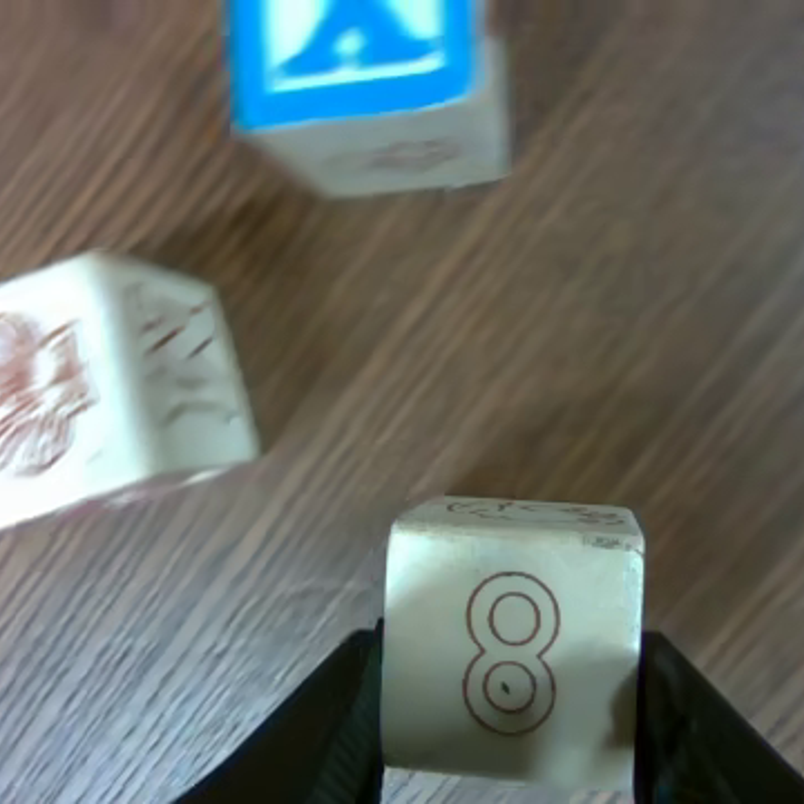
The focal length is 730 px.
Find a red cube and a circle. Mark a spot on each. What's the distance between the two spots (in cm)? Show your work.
Red cube: at (81, 391), depth ≈ 9.0 cm
Circle: at (512, 691), depth ≈ 8.4 cm
Difference in the image plane ≈ 6.4 cm
Depth difference = 9.0 - 8.4 = 0.6 cm
Straight-line distance = sqrt(difference in the image plane^2 + depth difference^2) = sqrt(6.4^2 + 0.6^2) = 6.4 cm
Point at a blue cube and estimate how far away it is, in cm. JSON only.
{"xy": [371, 79], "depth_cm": 8.6}
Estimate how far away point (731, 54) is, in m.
0.11
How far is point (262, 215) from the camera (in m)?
0.12
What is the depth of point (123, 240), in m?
0.12
